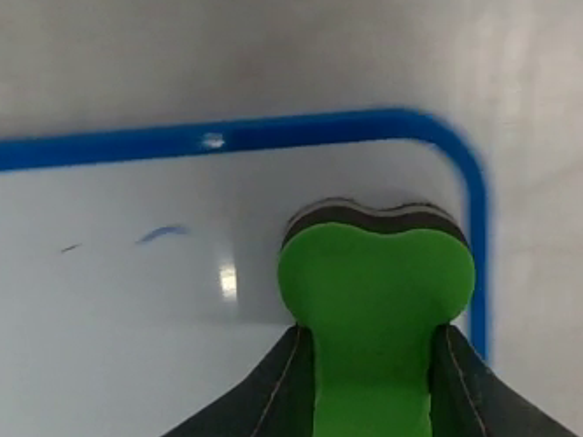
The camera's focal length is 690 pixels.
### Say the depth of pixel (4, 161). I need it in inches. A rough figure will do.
6 inches.

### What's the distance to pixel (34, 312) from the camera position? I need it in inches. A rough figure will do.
7 inches.

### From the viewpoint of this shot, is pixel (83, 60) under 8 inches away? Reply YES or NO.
YES.

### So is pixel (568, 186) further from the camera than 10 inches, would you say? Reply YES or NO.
NO.

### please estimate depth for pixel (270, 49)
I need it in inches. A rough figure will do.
6 inches.

